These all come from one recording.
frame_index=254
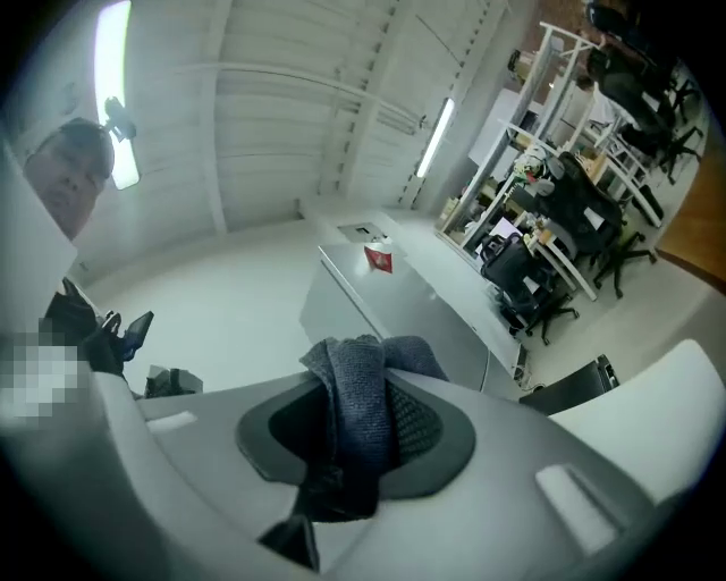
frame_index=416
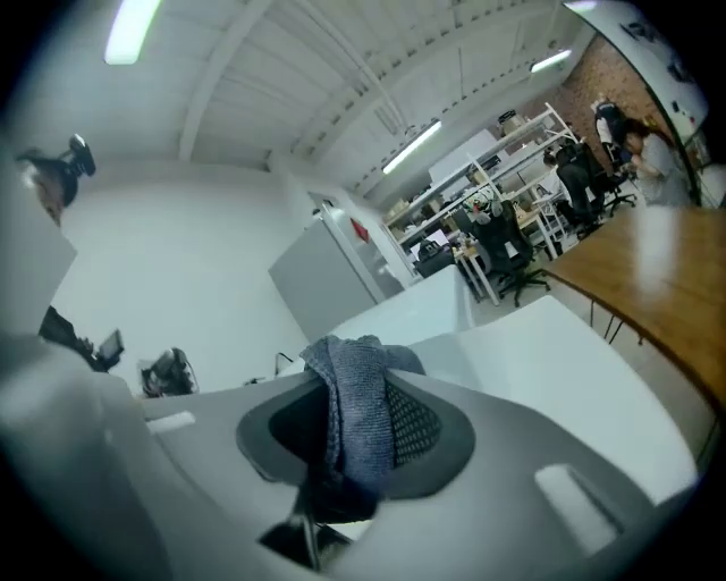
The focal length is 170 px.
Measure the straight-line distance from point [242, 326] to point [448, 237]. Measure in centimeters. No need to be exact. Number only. 273
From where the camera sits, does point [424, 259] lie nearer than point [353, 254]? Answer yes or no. No
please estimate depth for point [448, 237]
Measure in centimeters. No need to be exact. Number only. 241
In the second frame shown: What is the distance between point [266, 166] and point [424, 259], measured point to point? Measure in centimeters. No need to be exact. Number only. 200
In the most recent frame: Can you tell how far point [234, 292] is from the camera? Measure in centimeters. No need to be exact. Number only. 81
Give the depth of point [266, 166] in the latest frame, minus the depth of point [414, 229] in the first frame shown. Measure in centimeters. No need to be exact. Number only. -85
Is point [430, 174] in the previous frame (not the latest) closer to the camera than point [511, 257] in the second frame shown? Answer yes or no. No
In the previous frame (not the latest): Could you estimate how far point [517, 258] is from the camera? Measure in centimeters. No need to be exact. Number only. 109
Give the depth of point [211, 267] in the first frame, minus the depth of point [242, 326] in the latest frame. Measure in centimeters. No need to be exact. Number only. 30
